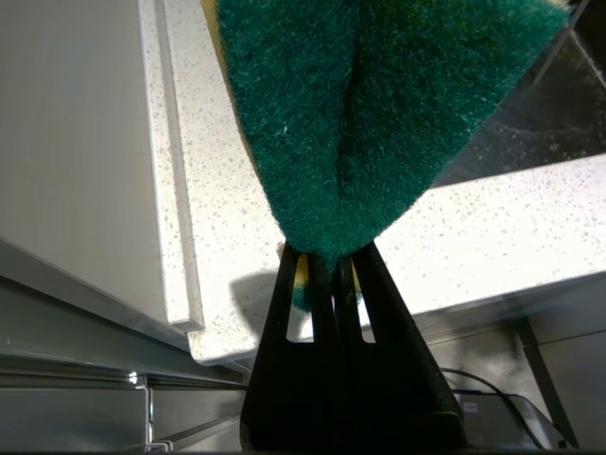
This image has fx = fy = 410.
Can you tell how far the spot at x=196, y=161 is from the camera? Looks like 35.9 centimeters.
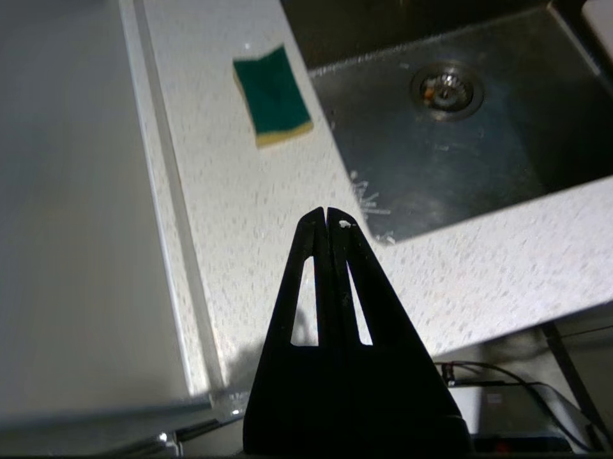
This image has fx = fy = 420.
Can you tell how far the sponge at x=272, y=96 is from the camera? Looks like 41.6 centimeters.
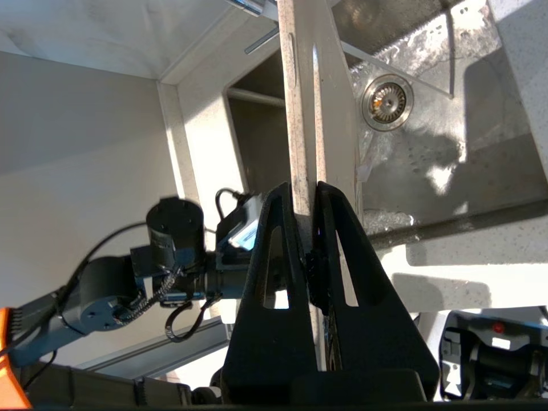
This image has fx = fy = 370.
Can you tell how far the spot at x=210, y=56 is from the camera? Looks like 85.9 centimeters.
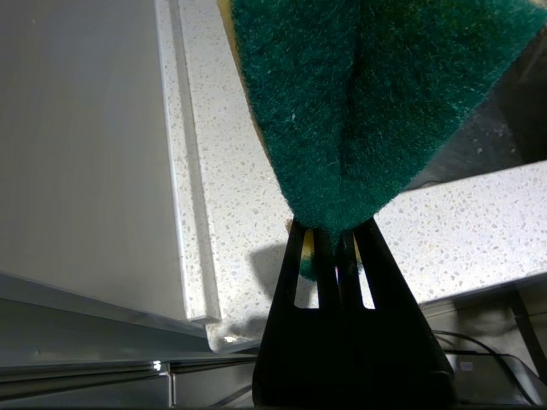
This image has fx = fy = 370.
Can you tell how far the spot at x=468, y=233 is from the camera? Looks like 32.1 centimeters.
